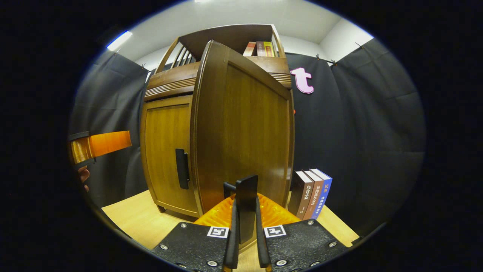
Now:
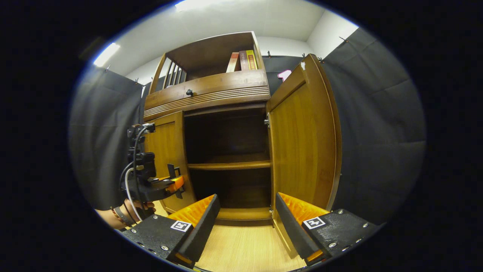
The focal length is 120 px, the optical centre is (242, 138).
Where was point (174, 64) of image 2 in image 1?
[185, 49]
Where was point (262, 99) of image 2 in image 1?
[283, 86]
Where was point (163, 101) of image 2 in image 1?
[169, 80]
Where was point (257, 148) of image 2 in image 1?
hidden
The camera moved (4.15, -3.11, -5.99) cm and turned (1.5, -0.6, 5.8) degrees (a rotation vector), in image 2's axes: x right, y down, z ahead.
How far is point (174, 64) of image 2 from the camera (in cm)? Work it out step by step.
Same point in image 1: (185, 49)
Lens distortion: too large to triangulate
Depth: about 66.1 cm
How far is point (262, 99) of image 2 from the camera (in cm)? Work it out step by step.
Same point in image 1: (283, 86)
Lens distortion: too large to triangulate
Depth: about 38.3 cm
